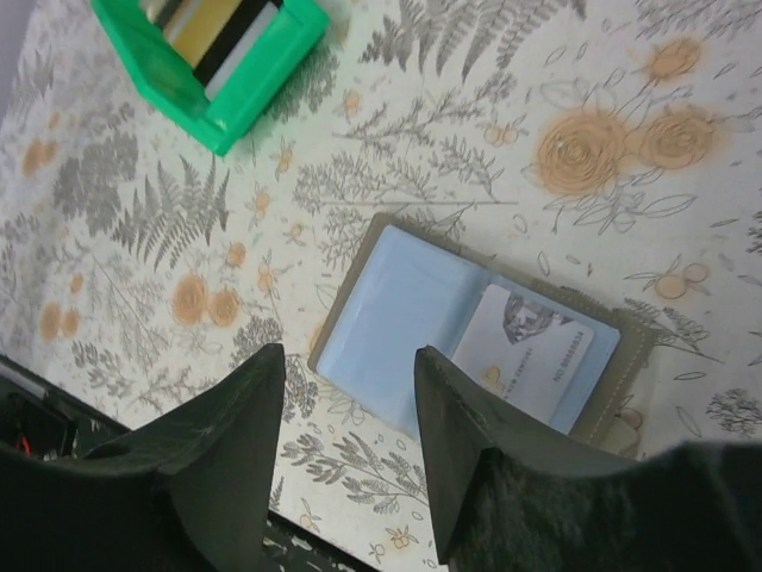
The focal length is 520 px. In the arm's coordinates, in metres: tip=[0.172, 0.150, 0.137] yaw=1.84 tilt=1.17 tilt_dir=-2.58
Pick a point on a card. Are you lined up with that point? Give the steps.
Card: pixel (523, 344)
Spot straight below the gripper: (494, 371)
Error right in the image ≈ 0.015 m
Error up in the image ≈ 0.012 m
Image right, in the arm's axes = (cos(yaw), sin(yaw)) = (cos(1.84), sin(1.84)) = (-0.266, 0.964)
Image up, in the arm's axes = (-sin(yaw), cos(yaw)) = (-0.964, -0.266)
Move = error right * image right + error up * image up = 0.015 * (-0.266, 0.964) + 0.012 * (-0.964, -0.266) = (-0.016, 0.011) m
New position = tip + move = (0.172, 0.150) + (-0.016, 0.011) = (0.156, 0.161) m
Distance to move = sqrt((-0.016)^2 + 0.011^2) = 0.019 m
Lined up (within 0.02 m)? 0.019 < 0.02, so yes
